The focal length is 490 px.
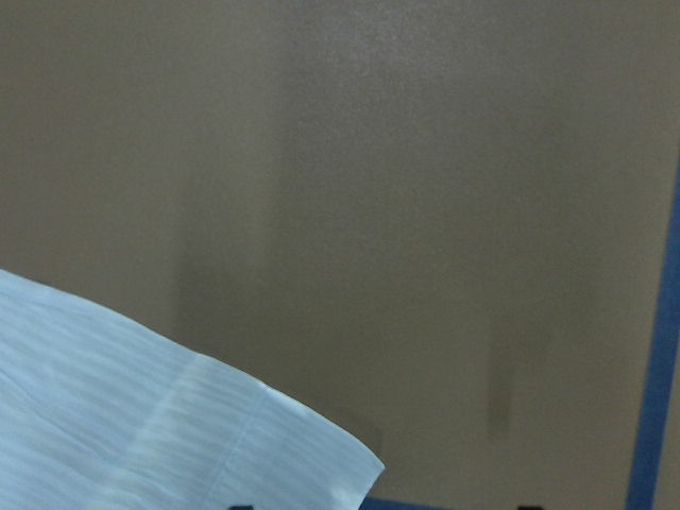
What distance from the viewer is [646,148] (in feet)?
0.594

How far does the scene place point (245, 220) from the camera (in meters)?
0.179

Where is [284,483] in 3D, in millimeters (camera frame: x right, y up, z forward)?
(-20, -82, 175)

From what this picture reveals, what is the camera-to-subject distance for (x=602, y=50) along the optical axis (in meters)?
0.181

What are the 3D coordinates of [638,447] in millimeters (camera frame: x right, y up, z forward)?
(110, -72, 181)

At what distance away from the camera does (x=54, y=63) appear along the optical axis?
17.9cm

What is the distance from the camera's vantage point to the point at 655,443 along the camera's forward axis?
18.1 cm

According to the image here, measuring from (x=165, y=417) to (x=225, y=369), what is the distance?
0.090ft

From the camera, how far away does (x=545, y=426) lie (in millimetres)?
180

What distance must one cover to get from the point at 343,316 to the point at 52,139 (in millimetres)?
124

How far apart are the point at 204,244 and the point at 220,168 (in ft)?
0.094

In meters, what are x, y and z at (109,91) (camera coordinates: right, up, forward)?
(-0.084, 0.059, 0.179)

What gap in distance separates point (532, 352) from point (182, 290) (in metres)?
0.130

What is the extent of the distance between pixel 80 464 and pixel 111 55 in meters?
0.148

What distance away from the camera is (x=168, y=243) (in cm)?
17.9

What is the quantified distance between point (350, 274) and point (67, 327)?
0.104 m

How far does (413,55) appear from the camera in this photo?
0.591 ft

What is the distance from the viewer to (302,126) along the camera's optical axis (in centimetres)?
18.0
